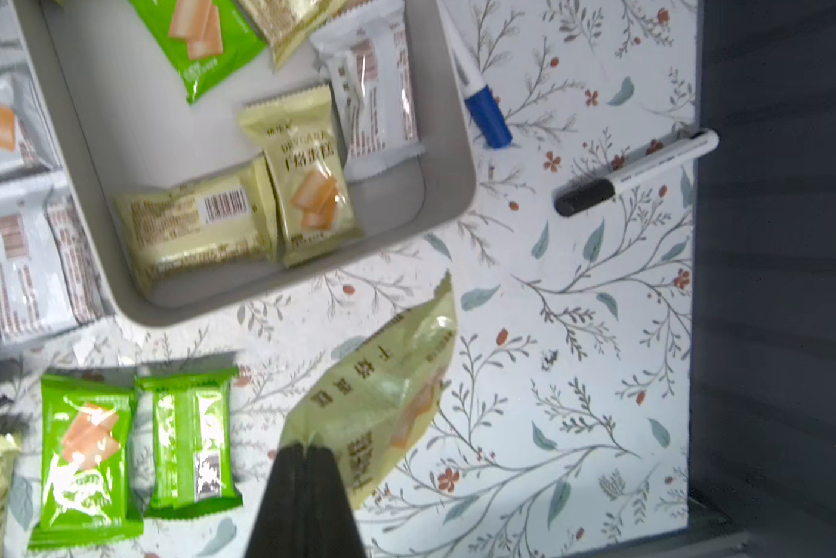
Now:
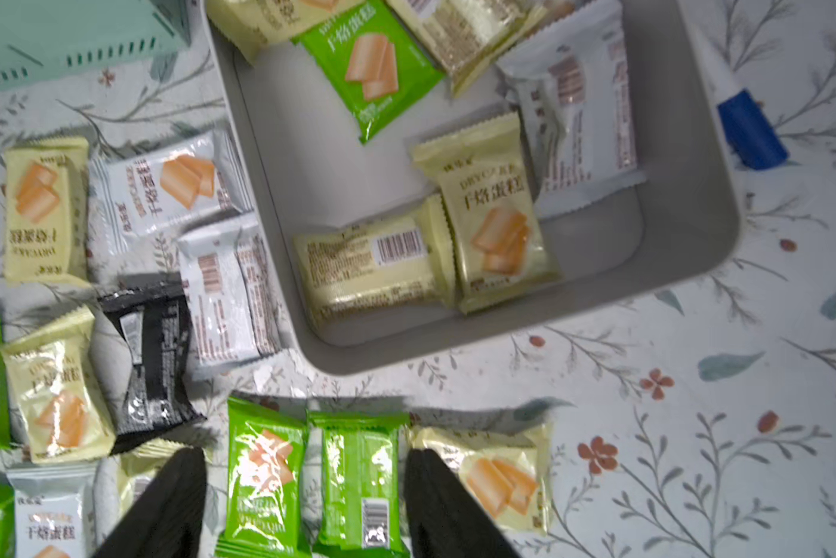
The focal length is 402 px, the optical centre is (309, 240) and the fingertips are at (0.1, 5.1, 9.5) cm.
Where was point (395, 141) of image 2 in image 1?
[222, 103]
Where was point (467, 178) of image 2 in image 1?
[287, 142]
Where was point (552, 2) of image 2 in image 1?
out of view
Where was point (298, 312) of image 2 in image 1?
[122, 274]
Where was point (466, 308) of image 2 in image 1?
[289, 262]
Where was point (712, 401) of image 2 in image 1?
[469, 325]
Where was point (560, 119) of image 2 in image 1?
[360, 93]
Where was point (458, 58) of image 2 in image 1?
[277, 29]
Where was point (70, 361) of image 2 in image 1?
out of view
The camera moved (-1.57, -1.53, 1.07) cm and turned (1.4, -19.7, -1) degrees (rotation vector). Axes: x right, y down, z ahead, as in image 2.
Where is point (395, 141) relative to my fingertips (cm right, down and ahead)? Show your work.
Match in image 1: (222, 103)
Lens distortion: small
Corrected for the turn = (222, 103) rotated by (-1.4, 19.7, 1) degrees = (364, 115)
Shift in x = 364 - 395 = -31 px
Pixels from centre = 364 - 309 = 55 px
Depth = (focal length * move right - pixels from centre * move ahead) / shift = (402 * (-1.57) - 55 * 1.07) / (-31) = (-631.14 - 58.85) / (-31) = -689.99 / (-31) = 22.3 cm
Right of the camera ≈ 4.8 cm
Down from the camera ≈ -5.1 cm
Offset = (right, down, depth) - fingertips = (4.8, -5.1, 22.3) - (0.1, 5.1, 9.5) = (4.7, -10.2, 12.8) cm
Between the fingers? no
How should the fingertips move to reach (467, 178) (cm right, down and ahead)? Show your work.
Match in image 1: (287, 142)
Lens distortion: small
Corrected for the turn = (287, 142) rotated by (-1.4, 19.7, 1) degrees = (430, 149)
Shift in x = 430 - 467 = -37 px
Pixels from centre = 430 - 309 = 121 px
Depth = (focal length * move right - pixels from centre * move ahead) / shift = (402 * (-1.57) - 121 * 1.07) / (-37) = (-631.14 - 129.47) / (-37) = -760.61 / (-37) = 20.6 cm
Right of the camera ≈ 8.1 cm
Down from the camera ≈ -2.9 cm
Offset = (right, down, depth) - fingertips = (8.1, -2.9, 20.6) - (0.1, 5.1, 9.5) = (8.0, -8.0, 11.1) cm
Between the fingers? no
